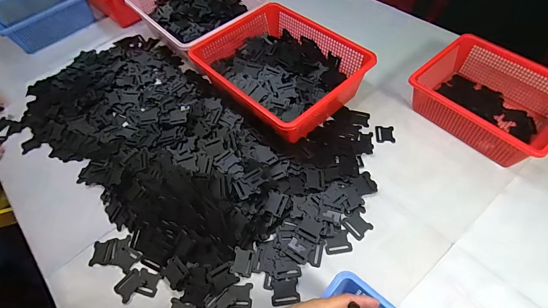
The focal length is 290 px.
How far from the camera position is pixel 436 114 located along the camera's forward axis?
69.7 centimetres

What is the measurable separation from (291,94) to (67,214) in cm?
56.9

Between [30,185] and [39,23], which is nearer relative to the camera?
[30,185]

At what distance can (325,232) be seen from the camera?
0.58m

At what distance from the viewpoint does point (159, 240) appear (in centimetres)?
59.8

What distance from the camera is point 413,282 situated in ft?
1.72

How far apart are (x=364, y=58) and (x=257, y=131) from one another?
0.31 meters

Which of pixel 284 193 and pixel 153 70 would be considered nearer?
pixel 284 193

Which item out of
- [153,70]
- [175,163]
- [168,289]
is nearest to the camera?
[168,289]

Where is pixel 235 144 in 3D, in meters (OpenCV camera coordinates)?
(-0.084, -0.020, 0.658)

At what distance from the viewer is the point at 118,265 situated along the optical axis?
60.1cm

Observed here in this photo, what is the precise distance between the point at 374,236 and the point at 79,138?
780 millimetres

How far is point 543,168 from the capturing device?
60.4 cm

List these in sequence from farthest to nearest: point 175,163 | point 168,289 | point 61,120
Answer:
point 61,120 → point 175,163 → point 168,289

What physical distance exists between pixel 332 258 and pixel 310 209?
0.339 feet

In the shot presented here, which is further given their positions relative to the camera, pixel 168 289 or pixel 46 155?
pixel 46 155

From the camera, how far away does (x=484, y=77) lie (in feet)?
2.44

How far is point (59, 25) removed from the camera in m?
1.14

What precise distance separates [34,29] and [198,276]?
44.36 inches

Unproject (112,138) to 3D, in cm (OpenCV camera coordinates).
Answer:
(-41.9, -3.8, 78.7)

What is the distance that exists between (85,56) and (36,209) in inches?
22.90

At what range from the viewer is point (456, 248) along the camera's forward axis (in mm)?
543

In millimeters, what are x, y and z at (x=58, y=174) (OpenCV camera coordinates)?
(-523, 51, 738)
